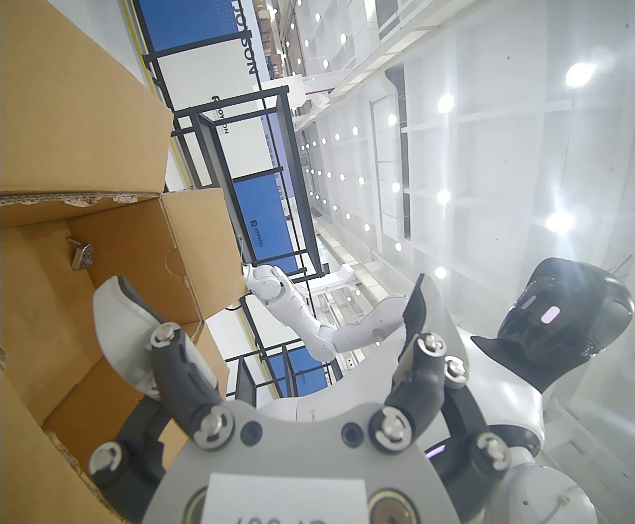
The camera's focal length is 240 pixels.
The distance from the camera to the spot at pixel x=209, y=81 exceeds that to the spot at pixel x=106, y=256 by seventy-eight inches.
Taking the spot at pixel x=173, y=296 as the reference, the spot at pixel x=361, y=18 is farther away by one hundred eighty-seven inches.
The direct distance between the spot at pixel x=106, y=256 and the spot at pixel x=360, y=381 works out to twenty-two inches.
The z-distance from the camera to the spot at pixel x=237, y=294 is twenty inches.
Between the spot at pixel x=173, y=296 and the spot at pixel x=371, y=98, the distance is three hundred six inches.
Along the camera's viewing axis, the spot at pixel x=360, y=381 is twenty inches out.
Measured in 3D, the distance from the spot at pixel x=237, y=294 to the spot at pixel x=209, y=81 is one hundred thirteen inches.
From the viewpoint of this photo, the spot at pixel x=371, y=98 is two hundred forty-eight inches away.
